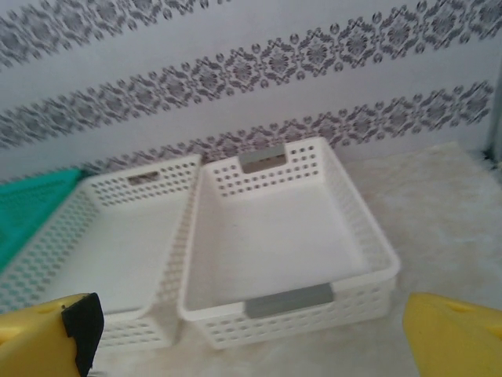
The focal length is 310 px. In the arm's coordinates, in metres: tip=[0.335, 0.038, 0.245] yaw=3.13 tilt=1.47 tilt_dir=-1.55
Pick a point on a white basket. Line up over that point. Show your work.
White basket: at (369, 235)
Where the gripper would land: below the picture
Gap right in the picture ≈ 0.089 m
Gap up in the picture ≈ 0.199 m
Picture right, in the arm's axes = (cos(yaw), sin(yaw)) = (cos(3.13), sin(3.13)) = (-1.000, 0.012)
Picture up, in the arm's axes = (-sin(yaw), cos(yaw)) = (-0.012, -1.000)
Move = gap right × picture right + gap up × picture up = 0.089 × (-1.000, 0.012) + 0.199 × (-0.012, -1.000) = (-0.091, -0.198) m
Goal = tip + move = (0.335, 0.038) + (-0.091, -0.198) = (0.244, -0.160) m
Distance to move = √((-0.091)² + (-0.198)²) = 0.218 m
Lined up before the move (within 0.02 m)? 0.218 ≥ 0.02, so no
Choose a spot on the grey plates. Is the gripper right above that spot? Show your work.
Grey plates: at (289, 301)
Where the gripper would land: below the picture
Gap right in the picture ≈ -0.005 m
Gap up in the picture ≈ 0.117 m
Picture right, in the arm's axes = (cos(yaw), sin(yaw)) = (cos(3.13), sin(3.13)) = (-1.000, 0.012)
Picture up, in the arm's axes = (-sin(yaw), cos(yaw)) = (-0.012, -1.000)
Move = gap right × picture right + gap up × picture up = -0.005 × (-1.000, 0.012) + 0.117 × (-0.012, -1.000) = (0.004, -0.117) m
Goal = tip + move = (0.335, 0.038) + (0.004, -0.117) = (0.339, -0.079) m
Distance to move = √(0.004² + (-0.117)²) = 0.117 m
Lined up (within 0.02 m)? 0.117 ≥ 0.02, so no
